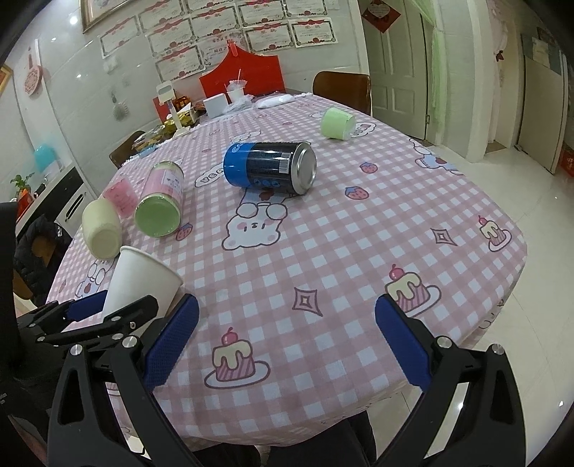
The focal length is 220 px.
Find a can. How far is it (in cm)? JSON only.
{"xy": [286, 167], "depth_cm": 23.7}
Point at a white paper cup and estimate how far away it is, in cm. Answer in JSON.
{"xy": [140, 274], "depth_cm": 15.4}
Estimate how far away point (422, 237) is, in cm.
19.2
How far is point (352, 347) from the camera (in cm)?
14.0
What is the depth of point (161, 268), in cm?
16.8
